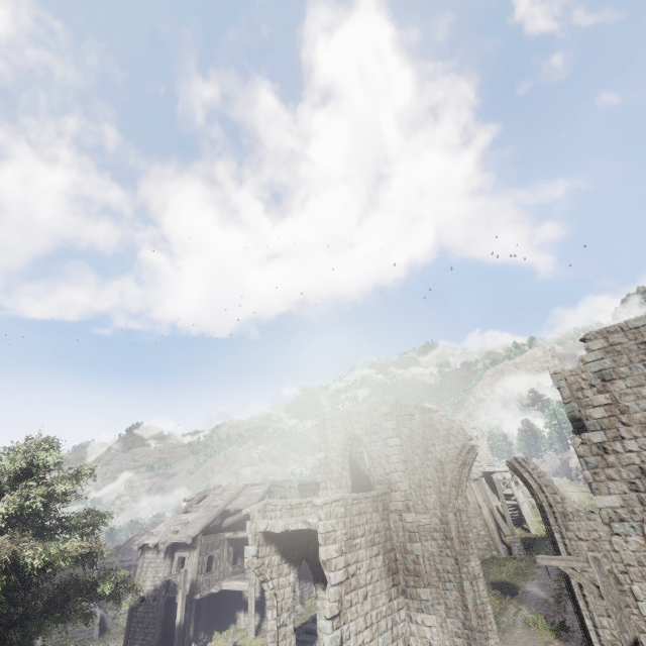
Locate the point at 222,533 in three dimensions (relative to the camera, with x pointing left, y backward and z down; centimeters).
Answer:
(698, -2245, 1463)

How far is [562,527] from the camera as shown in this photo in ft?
38.8

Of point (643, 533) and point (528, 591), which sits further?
point (528, 591)

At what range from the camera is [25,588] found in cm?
1075

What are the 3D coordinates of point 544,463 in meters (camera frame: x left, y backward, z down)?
(-46.77, -68.19, 29.73)

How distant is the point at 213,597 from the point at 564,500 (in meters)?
23.6

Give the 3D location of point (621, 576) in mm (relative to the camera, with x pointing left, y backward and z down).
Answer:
(-9884, -10703, 8412)

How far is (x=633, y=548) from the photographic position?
1068 cm

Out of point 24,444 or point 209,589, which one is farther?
point 209,589

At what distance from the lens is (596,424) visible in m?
12.1

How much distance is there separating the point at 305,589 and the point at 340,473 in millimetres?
12850

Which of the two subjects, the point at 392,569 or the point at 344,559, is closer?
the point at 344,559

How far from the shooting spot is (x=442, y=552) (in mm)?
14328

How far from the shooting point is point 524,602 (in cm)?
1577

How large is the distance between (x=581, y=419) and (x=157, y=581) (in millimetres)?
26386

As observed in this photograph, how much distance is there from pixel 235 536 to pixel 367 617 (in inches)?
499

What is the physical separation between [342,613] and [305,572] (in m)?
15.7

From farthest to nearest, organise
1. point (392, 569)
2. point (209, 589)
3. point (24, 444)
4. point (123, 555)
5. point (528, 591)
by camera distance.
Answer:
point (123, 555) > point (209, 589) > point (528, 591) > point (392, 569) > point (24, 444)

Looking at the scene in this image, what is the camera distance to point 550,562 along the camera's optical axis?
8492mm

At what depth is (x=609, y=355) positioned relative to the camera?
495 inches

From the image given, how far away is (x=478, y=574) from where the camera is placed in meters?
13.4

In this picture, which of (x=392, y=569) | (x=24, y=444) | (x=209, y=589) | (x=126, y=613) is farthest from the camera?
(x=126, y=613)

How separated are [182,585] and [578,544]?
19.9 m
